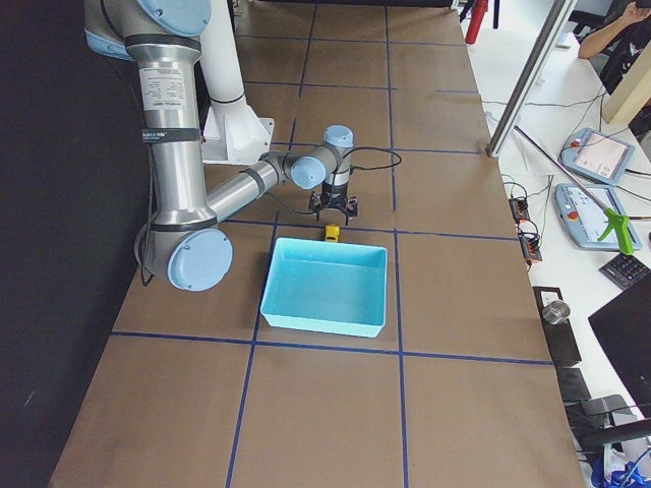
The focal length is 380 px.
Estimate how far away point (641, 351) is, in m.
0.844
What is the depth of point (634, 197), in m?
1.461
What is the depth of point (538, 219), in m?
1.389
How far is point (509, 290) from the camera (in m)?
1.115
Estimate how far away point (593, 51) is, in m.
1.983
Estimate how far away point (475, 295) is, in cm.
110.6
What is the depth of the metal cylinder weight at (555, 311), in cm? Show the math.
True size ≈ 7.8 cm
Edge pixels: (541, 311), (569, 311)
Size in the image = 569 − 541 = 28 px
Distance from the camera = focal length × true size / size in the image = 380 × 7.8 / 28 = 105.9 cm
